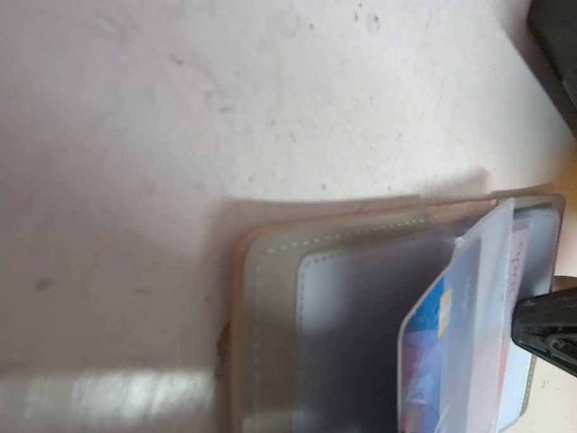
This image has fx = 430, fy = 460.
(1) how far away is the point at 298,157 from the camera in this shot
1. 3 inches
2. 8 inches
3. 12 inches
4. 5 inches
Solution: 1
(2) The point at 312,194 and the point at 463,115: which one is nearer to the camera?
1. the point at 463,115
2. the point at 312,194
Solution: 2
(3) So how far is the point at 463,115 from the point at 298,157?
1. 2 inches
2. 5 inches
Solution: 1
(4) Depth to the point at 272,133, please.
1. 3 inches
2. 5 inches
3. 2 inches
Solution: 1
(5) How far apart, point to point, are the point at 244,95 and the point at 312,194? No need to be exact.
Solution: 1 inch.
